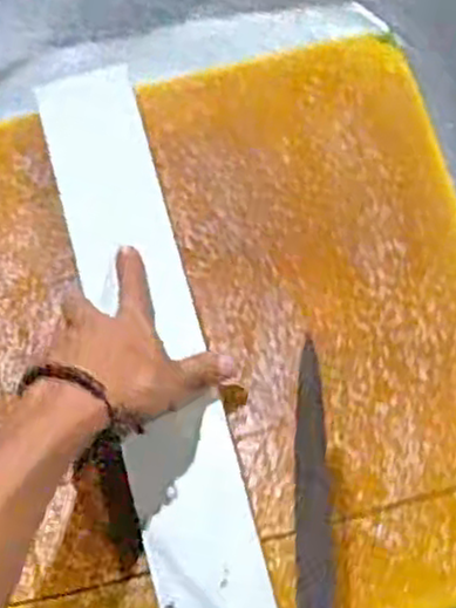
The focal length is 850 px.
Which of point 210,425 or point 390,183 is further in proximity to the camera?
point 390,183

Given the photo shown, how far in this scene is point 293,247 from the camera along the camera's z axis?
620 millimetres

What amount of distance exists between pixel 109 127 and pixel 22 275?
128 mm

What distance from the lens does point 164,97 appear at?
26.09 inches

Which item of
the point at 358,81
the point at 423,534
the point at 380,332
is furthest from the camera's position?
the point at 358,81

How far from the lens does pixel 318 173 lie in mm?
638

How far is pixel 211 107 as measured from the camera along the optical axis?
0.663m

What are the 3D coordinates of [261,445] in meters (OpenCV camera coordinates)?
(0.023, 0.097, 0.573)

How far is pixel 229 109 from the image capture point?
2.167 feet

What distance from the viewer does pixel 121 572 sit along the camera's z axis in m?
0.530

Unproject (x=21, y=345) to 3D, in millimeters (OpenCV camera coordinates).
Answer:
(-147, 29, 603)

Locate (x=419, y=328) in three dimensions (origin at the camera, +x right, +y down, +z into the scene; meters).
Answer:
(0.133, 0.018, 0.600)

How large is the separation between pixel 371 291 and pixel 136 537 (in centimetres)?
23.8

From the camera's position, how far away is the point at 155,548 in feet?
1.724

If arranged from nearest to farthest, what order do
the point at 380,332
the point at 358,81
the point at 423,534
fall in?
the point at 423,534, the point at 380,332, the point at 358,81

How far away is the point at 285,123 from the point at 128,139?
11.7 centimetres

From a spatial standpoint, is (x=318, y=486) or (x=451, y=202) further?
(x=451, y=202)

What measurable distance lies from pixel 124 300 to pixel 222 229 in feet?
0.346

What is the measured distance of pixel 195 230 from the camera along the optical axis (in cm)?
62.7

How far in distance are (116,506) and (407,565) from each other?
0.632 ft

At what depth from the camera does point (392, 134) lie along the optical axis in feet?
2.153

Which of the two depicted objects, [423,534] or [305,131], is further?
[305,131]

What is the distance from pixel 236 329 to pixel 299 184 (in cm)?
12.0
